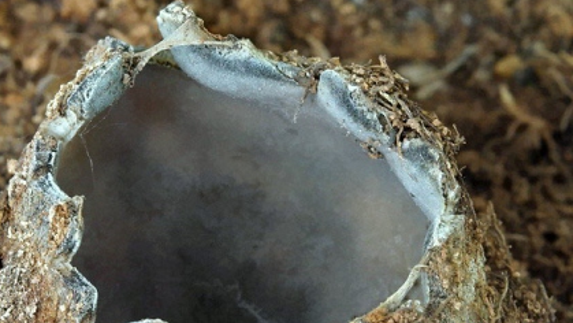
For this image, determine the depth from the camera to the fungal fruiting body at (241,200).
About 0.072 meters.

